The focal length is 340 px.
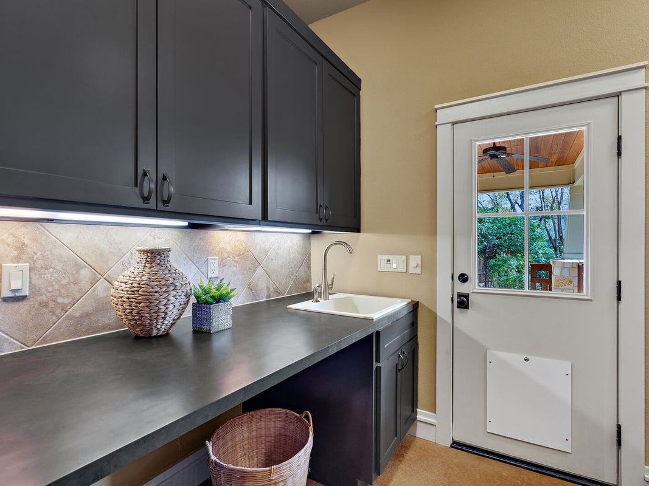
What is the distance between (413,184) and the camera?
2.17 m

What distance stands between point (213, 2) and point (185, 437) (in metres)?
1.87

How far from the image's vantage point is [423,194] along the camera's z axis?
7.02ft

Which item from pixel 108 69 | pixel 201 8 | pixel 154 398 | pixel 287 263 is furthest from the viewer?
pixel 287 263

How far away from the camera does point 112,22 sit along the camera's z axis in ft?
3.30

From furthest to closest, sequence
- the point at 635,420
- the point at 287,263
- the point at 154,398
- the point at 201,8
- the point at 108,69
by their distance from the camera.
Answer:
the point at 287,263, the point at 635,420, the point at 201,8, the point at 108,69, the point at 154,398

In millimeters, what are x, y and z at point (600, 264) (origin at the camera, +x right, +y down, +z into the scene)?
(1374, 108, 1670)

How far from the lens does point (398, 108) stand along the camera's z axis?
2.22 m

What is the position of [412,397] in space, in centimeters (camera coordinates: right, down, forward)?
(54, 94, 206)

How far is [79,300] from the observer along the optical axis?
4.18 ft

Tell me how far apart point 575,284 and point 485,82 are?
48.1 inches

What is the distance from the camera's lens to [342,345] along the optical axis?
1317mm

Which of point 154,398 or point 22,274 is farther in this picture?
point 22,274

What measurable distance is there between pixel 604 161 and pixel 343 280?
5.31 feet

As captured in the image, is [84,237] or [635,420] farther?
[635,420]

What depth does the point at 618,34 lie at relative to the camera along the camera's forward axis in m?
1.64

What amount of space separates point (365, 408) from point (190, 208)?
1.14 m

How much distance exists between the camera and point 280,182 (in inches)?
63.3

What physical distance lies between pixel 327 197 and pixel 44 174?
4.40 ft

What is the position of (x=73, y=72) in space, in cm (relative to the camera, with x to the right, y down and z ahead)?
(-67, -45, 93)

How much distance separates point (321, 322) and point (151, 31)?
1.27 metres

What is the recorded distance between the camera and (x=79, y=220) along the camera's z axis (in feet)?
4.05
